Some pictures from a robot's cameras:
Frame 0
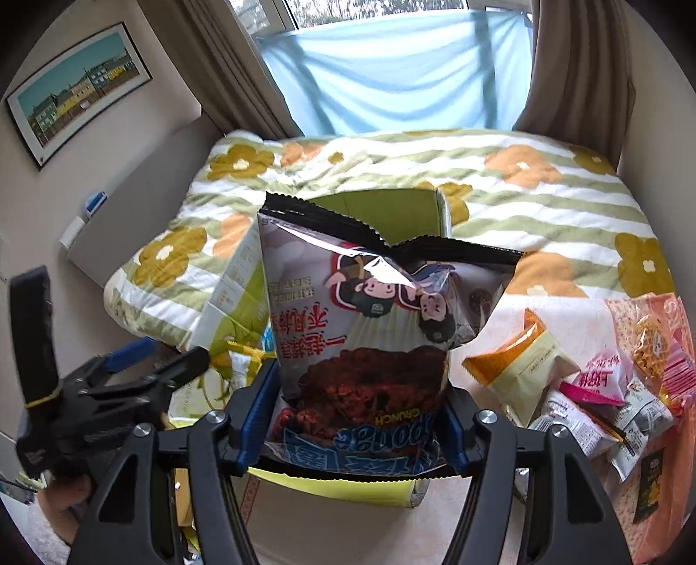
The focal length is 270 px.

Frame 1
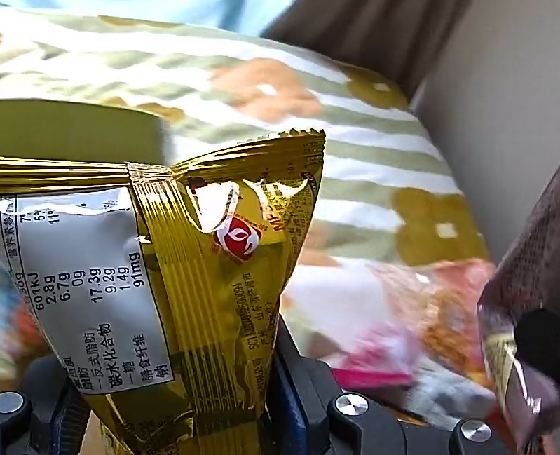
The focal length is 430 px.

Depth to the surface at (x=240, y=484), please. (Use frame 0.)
Approx. 10.1 inches

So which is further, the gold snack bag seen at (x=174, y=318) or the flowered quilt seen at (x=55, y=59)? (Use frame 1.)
The flowered quilt

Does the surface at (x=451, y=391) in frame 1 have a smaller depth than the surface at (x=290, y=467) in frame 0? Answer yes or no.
No

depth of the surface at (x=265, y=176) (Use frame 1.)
Approx. 4.1 inches

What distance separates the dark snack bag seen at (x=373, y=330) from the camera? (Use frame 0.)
Approx. 3.1 inches

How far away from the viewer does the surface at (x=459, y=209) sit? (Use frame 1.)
Approx. 39.1 inches

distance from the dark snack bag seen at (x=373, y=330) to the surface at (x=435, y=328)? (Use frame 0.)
Approx. 0.7 inches

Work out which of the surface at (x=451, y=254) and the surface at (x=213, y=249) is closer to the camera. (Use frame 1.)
The surface at (x=213, y=249)

